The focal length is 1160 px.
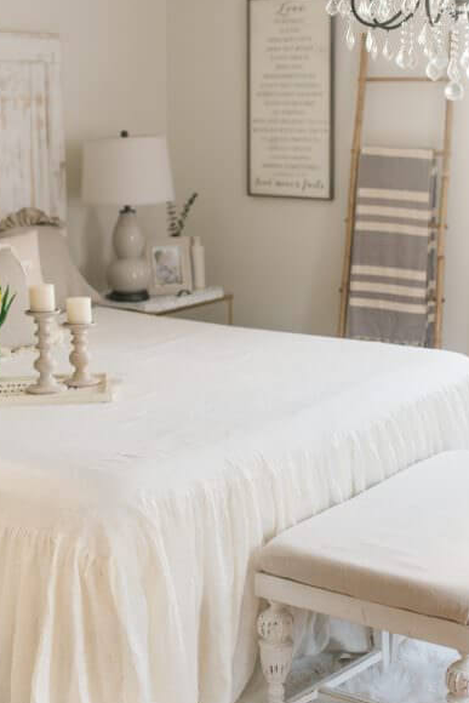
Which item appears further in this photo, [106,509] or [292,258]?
[292,258]

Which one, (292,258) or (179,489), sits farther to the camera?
(292,258)

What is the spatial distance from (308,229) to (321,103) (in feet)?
2.06

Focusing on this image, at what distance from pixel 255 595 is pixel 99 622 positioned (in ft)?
1.73

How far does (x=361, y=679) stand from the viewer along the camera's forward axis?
10.9 feet

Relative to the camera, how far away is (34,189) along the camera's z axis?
526cm

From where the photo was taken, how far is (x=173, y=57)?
19.7 ft

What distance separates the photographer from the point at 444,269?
5.26 m

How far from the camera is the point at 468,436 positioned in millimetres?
3857

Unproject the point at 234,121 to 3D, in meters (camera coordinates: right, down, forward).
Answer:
(0.00, -1.17, 5.87)

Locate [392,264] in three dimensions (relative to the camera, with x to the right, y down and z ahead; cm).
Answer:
(72, -40, 531)

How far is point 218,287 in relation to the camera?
19.3ft

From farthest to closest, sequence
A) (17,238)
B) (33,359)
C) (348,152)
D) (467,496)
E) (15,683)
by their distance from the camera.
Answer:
(348,152)
(17,238)
(33,359)
(467,496)
(15,683)

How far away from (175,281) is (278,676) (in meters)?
2.88

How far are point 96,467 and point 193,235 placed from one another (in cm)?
341

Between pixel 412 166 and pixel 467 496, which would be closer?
pixel 467 496

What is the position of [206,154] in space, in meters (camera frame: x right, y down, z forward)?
(-0.15, -1.03, 6.01)

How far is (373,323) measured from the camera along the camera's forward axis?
212 inches

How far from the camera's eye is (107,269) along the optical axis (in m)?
5.69

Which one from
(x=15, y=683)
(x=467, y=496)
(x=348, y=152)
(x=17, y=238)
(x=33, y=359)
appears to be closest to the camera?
(x=15, y=683)

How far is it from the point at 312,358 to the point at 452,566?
1.39 meters

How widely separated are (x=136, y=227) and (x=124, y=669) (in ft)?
10.4

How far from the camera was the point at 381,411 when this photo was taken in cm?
347
